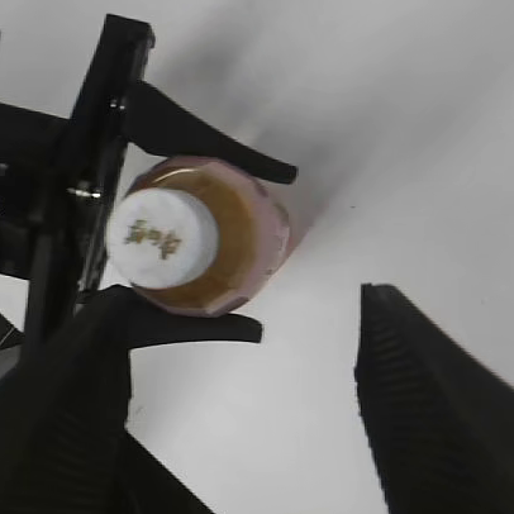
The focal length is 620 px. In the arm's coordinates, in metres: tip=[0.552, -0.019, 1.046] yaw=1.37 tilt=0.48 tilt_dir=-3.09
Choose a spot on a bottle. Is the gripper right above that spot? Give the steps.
Bottle: at (199, 236)
Spot straight below the gripper: (294, 260)
Offset right in the picture: about -0.018 m
Offset up in the picture: about 0.018 m
Picture right, in the arm's axes = (cos(yaw), sin(yaw)) = (cos(1.37), sin(1.37)) = (0.199, 0.980)
Picture up, in the arm's axes = (-sin(yaw), cos(yaw)) = (-0.980, 0.199)
Move = offset right * picture right + offset up * picture up = -0.018 * (0.199, 0.980) + 0.018 * (-0.980, 0.199) = (-0.021, -0.014) m
New position = tip + move = (0.552, -0.019) + (-0.021, -0.014) = (0.531, -0.033) m
Length of the move = sqrt((-0.021)^2 + (-0.014)^2) = 0.025 m
Lined up (within 0.02 m)? 0.025 >= 0.02, so no
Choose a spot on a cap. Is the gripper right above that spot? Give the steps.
Cap: at (162, 236)
Spot straight below the gripper: (294, 260)
Offset right in the picture: about -0.028 m
Offset up in the picture: about 0.019 m
Picture right, in the arm's axes = (cos(yaw), sin(yaw)) = (cos(1.37), sin(1.37)) = (0.199, 0.980)
Picture up, in the arm's axes = (-sin(yaw), cos(yaw)) = (-0.980, 0.199)
Move = offset right * picture right + offset up * picture up = -0.028 * (0.199, 0.980) + 0.019 * (-0.980, 0.199) = (-0.024, -0.024) m
New position = tip + move = (0.552, -0.019) + (-0.024, -0.024) = (0.528, -0.043) m
Length of the move = sqrt((-0.024)^2 + (-0.024)^2) = 0.034 m
Lined up (within 0.02 m)? 0.034 >= 0.02, so no
